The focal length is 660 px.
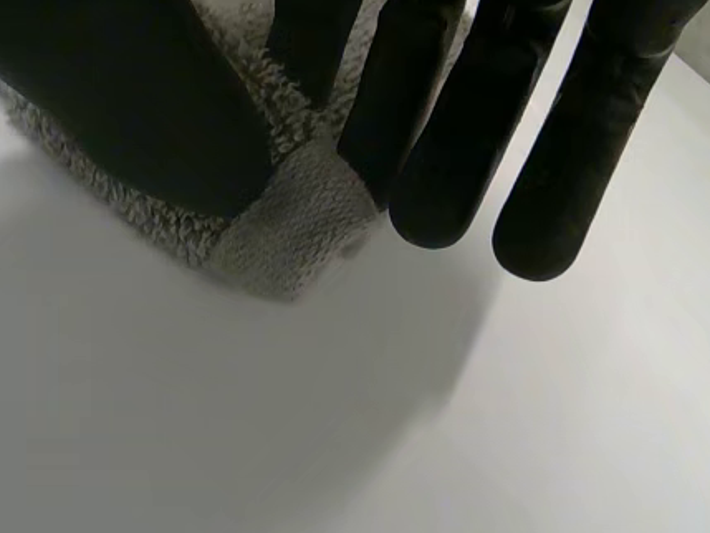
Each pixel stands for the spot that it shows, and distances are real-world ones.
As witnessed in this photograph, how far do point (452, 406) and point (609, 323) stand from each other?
4.40 inches

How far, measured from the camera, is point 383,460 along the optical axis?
0.742 feet

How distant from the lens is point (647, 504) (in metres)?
0.271

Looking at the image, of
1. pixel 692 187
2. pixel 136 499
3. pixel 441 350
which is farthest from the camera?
pixel 692 187

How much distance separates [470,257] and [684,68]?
36.6 centimetres

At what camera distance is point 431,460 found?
0.769 ft

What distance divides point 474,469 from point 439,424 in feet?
0.067

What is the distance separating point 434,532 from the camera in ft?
0.728

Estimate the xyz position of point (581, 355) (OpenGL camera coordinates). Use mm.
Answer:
(102, -40, -296)

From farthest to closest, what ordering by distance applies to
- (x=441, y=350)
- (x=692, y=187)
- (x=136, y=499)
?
(x=692, y=187), (x=441, y=350), (x=136, y=499)

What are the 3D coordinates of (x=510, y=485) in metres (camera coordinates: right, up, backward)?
(0.058, -0.082, -0.245)

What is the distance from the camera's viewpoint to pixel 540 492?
250 millimetres

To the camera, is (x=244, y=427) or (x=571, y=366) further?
(x=571, y=366)

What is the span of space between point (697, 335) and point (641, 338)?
4.7 centimetres

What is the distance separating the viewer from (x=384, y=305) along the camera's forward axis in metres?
0.256

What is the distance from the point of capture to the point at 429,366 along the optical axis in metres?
0.253

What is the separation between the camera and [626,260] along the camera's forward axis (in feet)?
1.144

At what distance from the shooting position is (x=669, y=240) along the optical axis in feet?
1.246

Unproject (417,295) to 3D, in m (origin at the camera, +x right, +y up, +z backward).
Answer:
(0.025, -0.012, -0.267)

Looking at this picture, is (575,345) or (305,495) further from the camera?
(575,345)

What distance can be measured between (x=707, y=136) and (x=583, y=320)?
26.1cm

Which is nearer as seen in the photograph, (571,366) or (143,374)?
(143,374)
